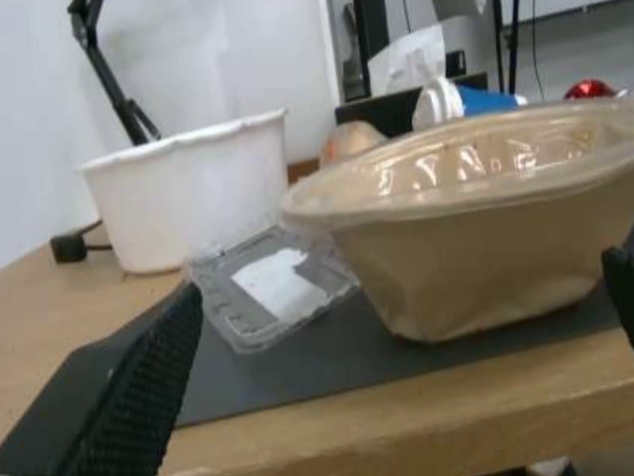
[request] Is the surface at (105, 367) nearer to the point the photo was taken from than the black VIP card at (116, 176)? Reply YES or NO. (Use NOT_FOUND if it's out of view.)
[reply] NOT_FOUND
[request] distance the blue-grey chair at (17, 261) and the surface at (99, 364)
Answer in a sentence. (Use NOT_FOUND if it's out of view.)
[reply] NOT_FOUND
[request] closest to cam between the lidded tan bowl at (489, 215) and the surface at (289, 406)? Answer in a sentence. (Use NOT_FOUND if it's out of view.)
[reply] The lidded tan bowl at (489, 215) is nearer the lens.
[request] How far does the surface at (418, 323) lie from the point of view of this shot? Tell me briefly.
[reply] Roughly 8.9 in.
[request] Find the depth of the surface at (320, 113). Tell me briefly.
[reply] Approximately 31.4 in.
